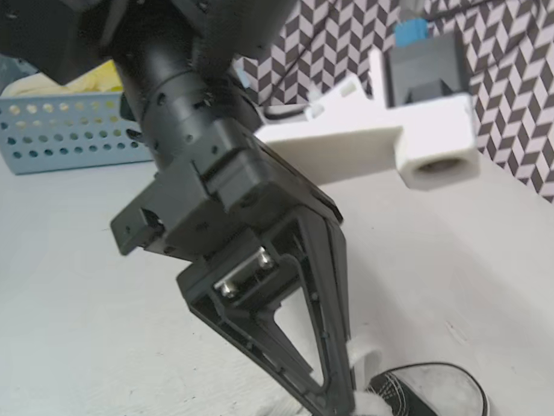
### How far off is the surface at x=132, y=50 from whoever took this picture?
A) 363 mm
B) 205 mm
B

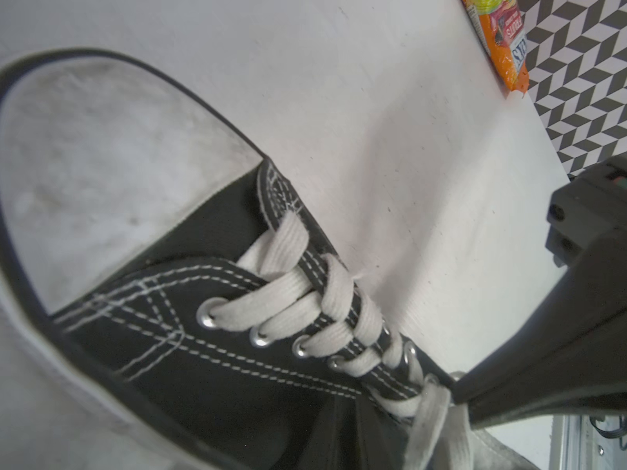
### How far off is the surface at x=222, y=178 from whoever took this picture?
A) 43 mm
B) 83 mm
B

